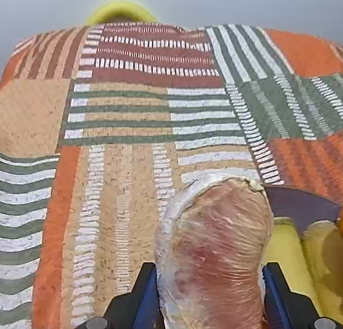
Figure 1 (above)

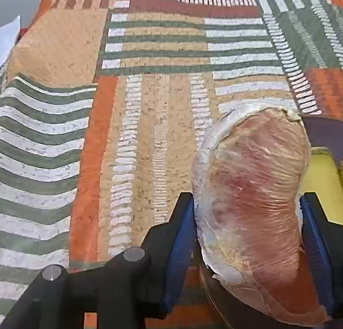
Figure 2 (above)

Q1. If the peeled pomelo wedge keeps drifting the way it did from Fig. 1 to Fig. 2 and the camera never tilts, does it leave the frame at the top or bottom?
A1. top

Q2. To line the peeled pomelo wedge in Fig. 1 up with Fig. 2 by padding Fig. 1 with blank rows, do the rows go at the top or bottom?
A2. bottom

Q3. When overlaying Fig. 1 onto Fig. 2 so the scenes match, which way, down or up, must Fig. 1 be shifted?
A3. up

